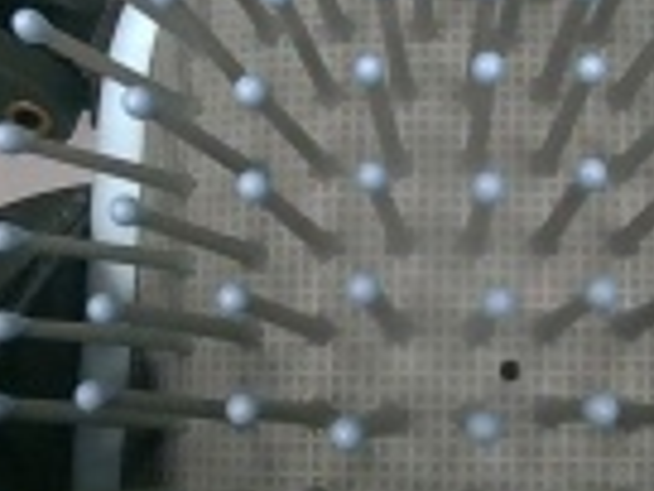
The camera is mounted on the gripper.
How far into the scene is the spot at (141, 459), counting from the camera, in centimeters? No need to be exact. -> roughly 8 cm
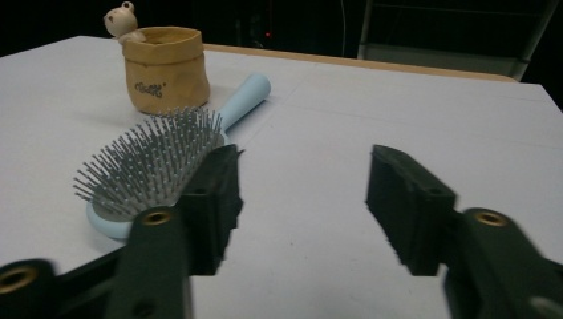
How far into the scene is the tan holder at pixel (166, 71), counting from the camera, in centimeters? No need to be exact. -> roughly 27 cm
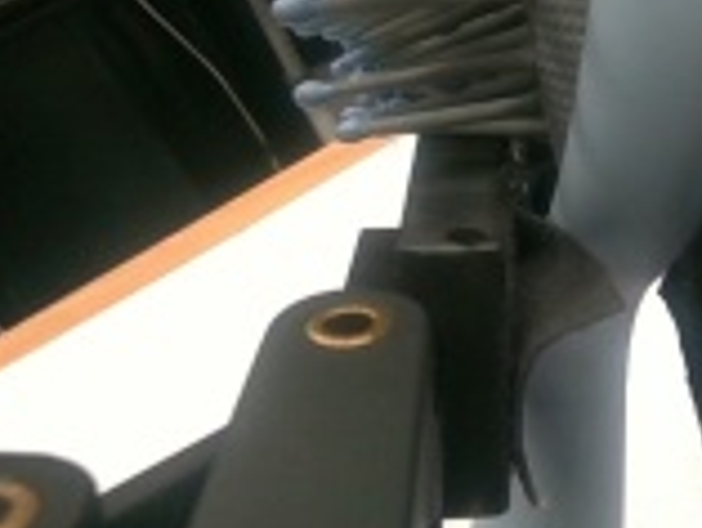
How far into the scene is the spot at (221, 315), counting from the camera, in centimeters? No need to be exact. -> roughly 38 cm
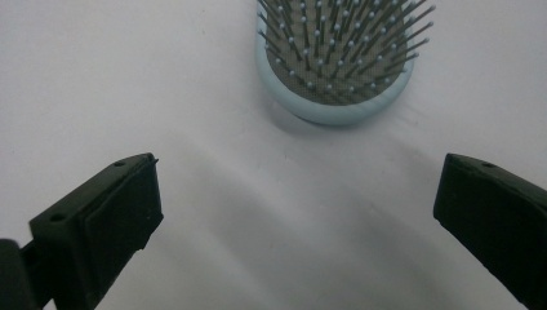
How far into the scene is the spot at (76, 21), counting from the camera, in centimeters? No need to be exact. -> roughly 16 cm
